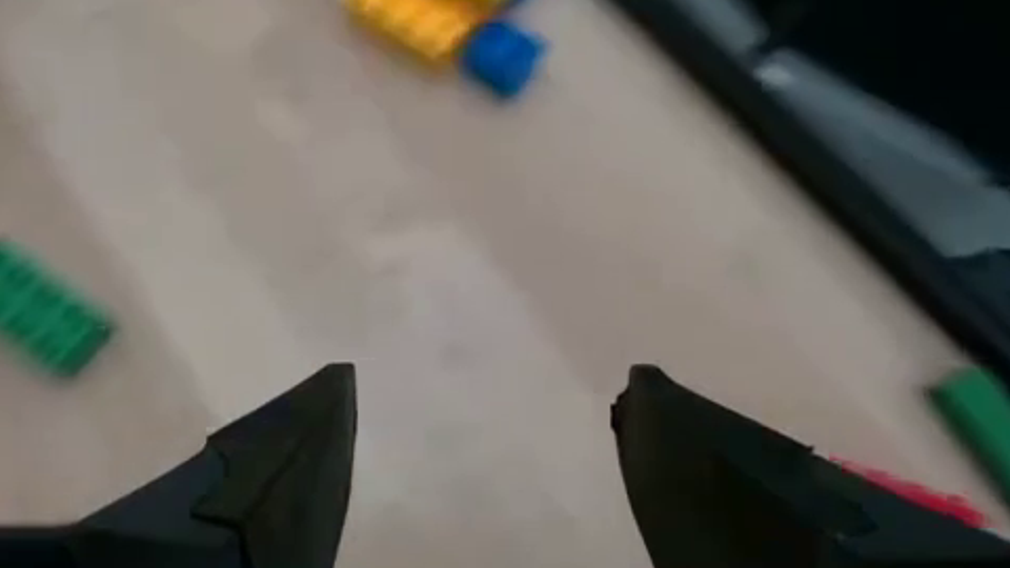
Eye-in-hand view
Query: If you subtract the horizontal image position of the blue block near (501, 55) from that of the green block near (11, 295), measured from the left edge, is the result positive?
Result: No
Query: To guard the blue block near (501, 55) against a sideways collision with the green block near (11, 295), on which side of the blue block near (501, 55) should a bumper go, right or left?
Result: Left
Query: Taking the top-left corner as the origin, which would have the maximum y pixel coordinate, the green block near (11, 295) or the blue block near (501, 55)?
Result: The green block
